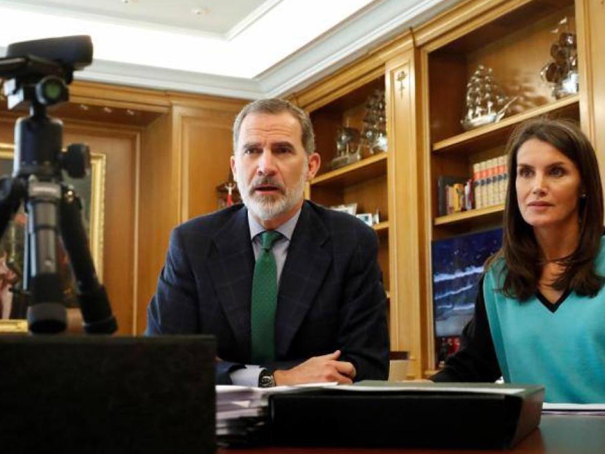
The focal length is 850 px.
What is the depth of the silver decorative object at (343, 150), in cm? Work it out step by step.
Opposite edges: (345, 126), (336, 169)
Physical size ≈ 30.1 cm
Size in the image = sqrt((345 - 336)^2 + (169 - 126)^2) = 44 px
Distance = focal length * physical size / size in the image = 850 * 30.1 / 44 = 581.5 cm
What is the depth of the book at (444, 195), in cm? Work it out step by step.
Opposite edges: (446, 176), (446, 214)
Physical size ≈ 22.3 cm
Size in the image = 214 - 176 = 38 px
Distance = focal length * physical size / size in the image = 850 * 22.3 / 38 = 498.8 cm
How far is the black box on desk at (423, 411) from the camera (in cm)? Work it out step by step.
Opposite edges: (267, 412), (540, 418)
Physical size ≈ 25.5 cm
Size in the image = sqrt((540 - 267)^2 + (418 - 412)^2) = 273 px
Distance = focal length * physical size / size in the image = 850 * 25.5 / 273 = 79.4 cm
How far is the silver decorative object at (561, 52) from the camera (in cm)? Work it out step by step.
Opposite edges: (560, 19), (563, 97)
Physical size ≈ 38.9 cm
Size in the image = sqrt((563 - 560)^2 + (97 - 19)^2) = 78 px
Distance = focal length * physical size / size in the image = 850 * 38.9 / 78 = 423.9 cm
